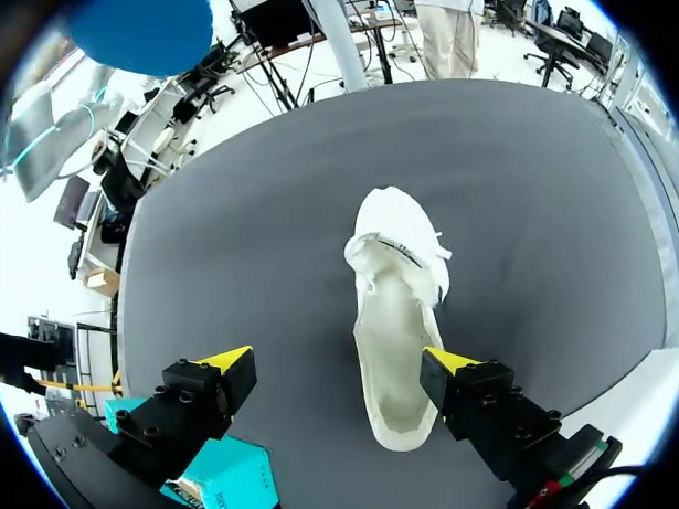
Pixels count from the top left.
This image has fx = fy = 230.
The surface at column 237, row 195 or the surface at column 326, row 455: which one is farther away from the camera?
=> The surface at column 237, row 195.
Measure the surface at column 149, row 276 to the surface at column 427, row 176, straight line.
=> 683 mm.
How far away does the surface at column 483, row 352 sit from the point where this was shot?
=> 226 mm.
